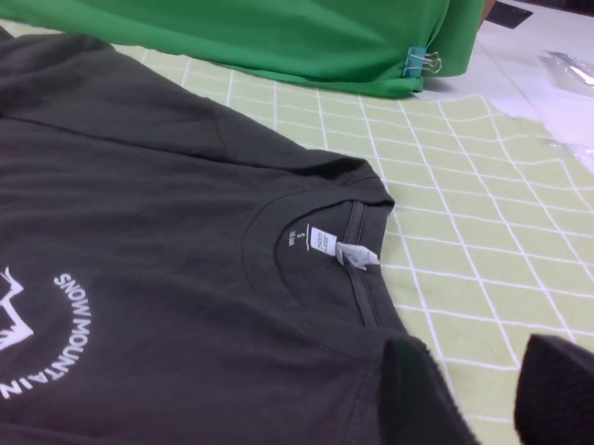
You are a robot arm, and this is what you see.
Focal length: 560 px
Query: How far is the spot at pixel column 81, row 194 from me, looking through this camera? Answer in mm.
Result: 384 mm
Query: What's the z-distance of the spot at pixel column 231, row 351 from the camera? Answer in mm.
Result: 299 mm
Query: Work out which of the spot at pixel column 284, row 364 and the spot at pixel column 236, row 148 is closer to the camera.
Result: the spot at pixel column 284, row 364
Query: please estimate depth for the spot at pixel column 476, row 264
Answer in mm.
Result: 412 mm
Query: Okay, the spot at pixel column 333, row 60 versus the spot at pixel column 75, row 349: which one's closer to the camera?
Result: the spot at pixel column 75, row 349
Query: Distance, the spot at pixel column 75, row 349 to the spot at pixel column 81, row 194? Answer in mm.
Result: 139 mm
